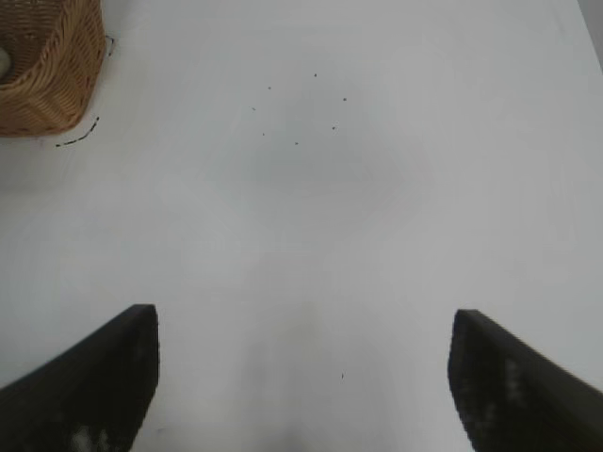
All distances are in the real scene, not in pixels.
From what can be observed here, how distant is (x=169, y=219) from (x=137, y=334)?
31.3 centimetres

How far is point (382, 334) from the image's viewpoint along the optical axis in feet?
1.135

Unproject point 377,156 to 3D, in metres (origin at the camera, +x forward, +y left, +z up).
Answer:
(0.423, -0.064, 0.052)

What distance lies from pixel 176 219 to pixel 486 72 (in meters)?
0.319

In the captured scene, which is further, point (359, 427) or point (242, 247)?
point (242, 247)

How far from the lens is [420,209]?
39.4cm

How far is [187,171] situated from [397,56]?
235 mm

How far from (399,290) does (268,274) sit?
10.1 cm

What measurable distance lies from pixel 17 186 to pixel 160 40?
8.26 inches

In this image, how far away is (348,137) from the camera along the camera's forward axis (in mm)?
437

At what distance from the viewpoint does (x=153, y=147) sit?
1.469ft

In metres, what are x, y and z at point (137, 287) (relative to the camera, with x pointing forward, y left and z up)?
(0.379, 0.131, -0.056)

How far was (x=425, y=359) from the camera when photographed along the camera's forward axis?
336 millimetres

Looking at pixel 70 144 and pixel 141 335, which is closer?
pixel 141 335

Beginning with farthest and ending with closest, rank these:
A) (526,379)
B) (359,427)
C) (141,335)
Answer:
(359,427) → (141,335) → (526,379)

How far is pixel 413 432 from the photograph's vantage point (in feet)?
1.027

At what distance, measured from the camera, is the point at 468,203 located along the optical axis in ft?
1.292

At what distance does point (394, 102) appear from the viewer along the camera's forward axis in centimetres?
45.2

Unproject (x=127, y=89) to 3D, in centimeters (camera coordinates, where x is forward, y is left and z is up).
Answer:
(48.6, 17.7, 12.7)

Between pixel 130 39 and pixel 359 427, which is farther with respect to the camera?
pixel 130 39

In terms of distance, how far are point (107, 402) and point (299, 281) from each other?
0.280m

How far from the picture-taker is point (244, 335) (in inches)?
13.89

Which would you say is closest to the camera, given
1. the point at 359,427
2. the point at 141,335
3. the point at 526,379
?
the point at 526,379
